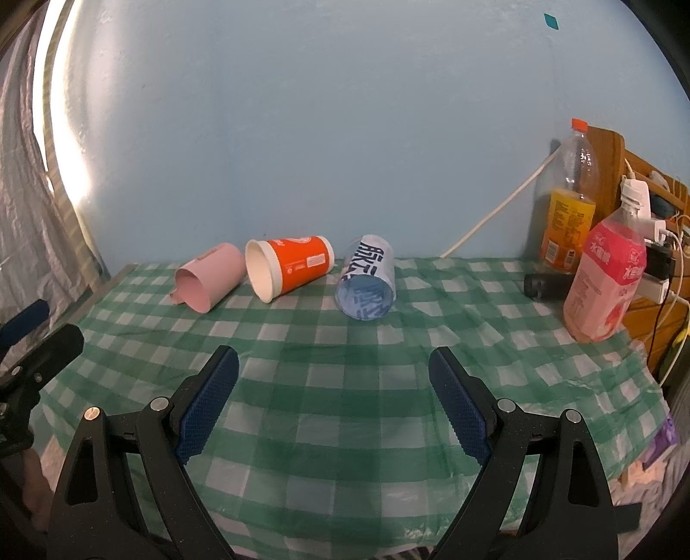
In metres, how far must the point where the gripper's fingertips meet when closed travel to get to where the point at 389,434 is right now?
0.121

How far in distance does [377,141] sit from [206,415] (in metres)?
0.393

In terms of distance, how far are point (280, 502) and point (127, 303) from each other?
44.1 centimetres

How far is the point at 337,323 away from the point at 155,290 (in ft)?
1.162

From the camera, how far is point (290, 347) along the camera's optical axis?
29.1cm

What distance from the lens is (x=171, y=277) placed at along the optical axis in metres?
0.458

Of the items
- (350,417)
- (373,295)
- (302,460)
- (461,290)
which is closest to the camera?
(302,460)

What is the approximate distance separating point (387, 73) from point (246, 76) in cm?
21.9

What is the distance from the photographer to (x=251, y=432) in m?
0.202

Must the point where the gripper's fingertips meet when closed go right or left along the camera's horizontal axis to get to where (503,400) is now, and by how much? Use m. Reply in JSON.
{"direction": "right", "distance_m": 0.056}

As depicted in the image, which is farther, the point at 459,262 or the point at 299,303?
the point at 459,262

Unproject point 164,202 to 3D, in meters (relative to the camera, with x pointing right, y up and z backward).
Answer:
(-0.347, 0.159, -0.446)

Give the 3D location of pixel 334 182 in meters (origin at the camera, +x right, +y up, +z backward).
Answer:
(-0.002, 0.154, -0.400)

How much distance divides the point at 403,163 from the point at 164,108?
1.461ft

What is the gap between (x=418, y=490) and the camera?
0.480 feet

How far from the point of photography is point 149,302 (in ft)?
1.268

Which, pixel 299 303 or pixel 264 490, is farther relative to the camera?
pixel 299 303

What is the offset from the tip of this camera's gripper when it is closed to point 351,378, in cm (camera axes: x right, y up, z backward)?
(1.5, -6.0, -12.1)

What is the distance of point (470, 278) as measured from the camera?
1.226 feet

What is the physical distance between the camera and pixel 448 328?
293mm

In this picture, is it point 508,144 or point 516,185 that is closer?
point 508,144

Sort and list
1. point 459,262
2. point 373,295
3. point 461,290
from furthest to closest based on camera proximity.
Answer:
1. point 459,262
2. point 461,290
3. point 373,295

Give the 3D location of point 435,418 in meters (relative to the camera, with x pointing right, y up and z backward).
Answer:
(0.088, -0.120, -0.199)

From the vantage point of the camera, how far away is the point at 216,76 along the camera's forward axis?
311 mm

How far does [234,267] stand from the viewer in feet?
1.232

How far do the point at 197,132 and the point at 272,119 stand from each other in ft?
0.472

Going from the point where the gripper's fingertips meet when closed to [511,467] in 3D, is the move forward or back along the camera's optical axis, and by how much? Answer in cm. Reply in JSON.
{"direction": "back", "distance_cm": 8.6}
